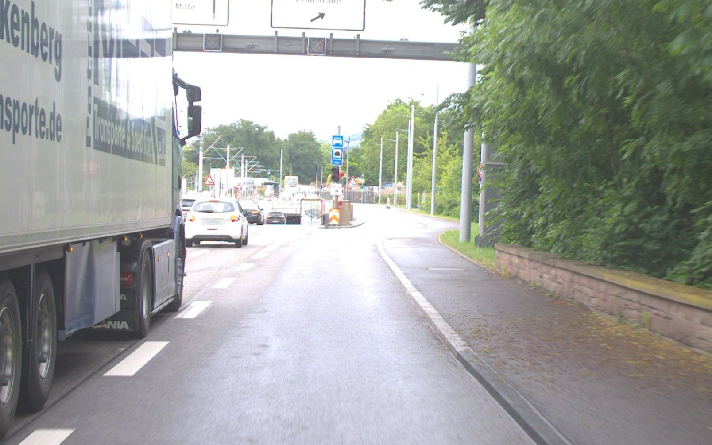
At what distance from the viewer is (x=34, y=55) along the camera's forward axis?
30.1 feet

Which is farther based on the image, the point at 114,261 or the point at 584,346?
the point at 584,346

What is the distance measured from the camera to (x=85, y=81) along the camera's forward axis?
1107cm

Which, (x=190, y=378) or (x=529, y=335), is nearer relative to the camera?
(x=190, y=378)

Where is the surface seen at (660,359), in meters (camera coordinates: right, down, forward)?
(2.71, 1.21, 13.55)

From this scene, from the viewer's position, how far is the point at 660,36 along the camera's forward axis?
1764 centimetres

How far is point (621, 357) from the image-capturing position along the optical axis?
13777mm

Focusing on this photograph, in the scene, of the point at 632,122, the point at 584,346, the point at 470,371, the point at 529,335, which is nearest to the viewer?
the point at 470,371

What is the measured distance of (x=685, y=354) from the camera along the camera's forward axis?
13.9 meters

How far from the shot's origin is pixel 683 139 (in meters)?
16.8

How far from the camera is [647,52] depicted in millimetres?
18416

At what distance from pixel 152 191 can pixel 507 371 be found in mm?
4358

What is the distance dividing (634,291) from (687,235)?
2.85 m

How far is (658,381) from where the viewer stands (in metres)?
12.0

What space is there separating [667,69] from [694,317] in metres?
5.31

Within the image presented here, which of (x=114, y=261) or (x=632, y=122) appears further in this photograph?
(x=632, y=122)

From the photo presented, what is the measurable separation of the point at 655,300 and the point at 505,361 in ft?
9.25

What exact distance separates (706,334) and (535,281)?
11.2m

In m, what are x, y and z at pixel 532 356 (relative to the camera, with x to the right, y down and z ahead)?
(1.64, 1.24, 14.17)

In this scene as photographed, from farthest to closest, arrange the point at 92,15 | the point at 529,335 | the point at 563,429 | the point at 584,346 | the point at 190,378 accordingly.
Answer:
the point at 529,335 → the point at 584,346 → the point at 190,378 → the point at 92,15 → the point at 563,429

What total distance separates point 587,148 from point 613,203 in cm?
204

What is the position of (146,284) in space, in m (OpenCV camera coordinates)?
(-2.15, 0.63, 15.49)

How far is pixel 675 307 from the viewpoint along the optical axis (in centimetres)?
1494
